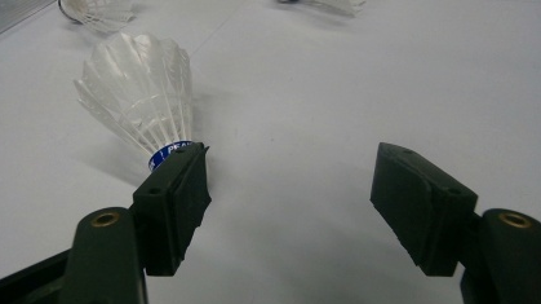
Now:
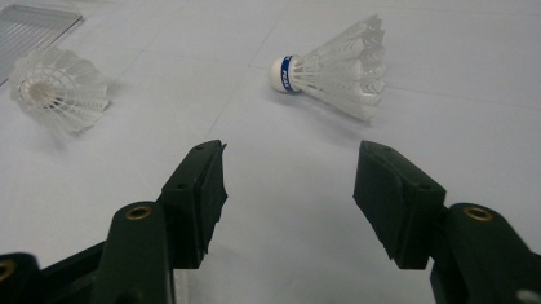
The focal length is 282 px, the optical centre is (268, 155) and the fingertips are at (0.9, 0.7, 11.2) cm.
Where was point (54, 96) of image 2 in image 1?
[86, 11]
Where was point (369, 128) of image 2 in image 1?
[354, 19]
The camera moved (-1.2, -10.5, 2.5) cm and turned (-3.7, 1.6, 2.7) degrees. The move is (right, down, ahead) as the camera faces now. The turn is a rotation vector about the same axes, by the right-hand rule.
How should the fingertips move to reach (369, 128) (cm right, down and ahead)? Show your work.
Same point in image 1: (354, 19)
Lens distortion: small
With the camera's turn undone = (354, 19) rotated by (3.7, -1.6, -2.7) degrees = (341, -7)
Shift in y = -7 - 128 = -135 px
Pixels from centre = -7 - 155 = -162 px
Depth = (focal length * move down - pixels from centre * move ahead) / shift = (282 * (-10.5) - (-162) * 2.5) / (-135) = (-2961 - (-405)) / (-135) = -2556 / (-135) = 18.9 cm
Right of the camera = (x - centre x) * depth / focal length = (369 - 268) * 18.9 / 282 = 6.8 cm
Down from the camera = (y - centre y) * depth / focal length = (128 - 155) * 18.9 / 282 = -1.8 cm
Offset = (right, down, depth) - fingertips = (6.8, -1.8, 18.9) - (0.9, 0.7, 11.2) = (5.9, -2.5, 7.7) cm
If I closed now, would that point be between the fingertips? no
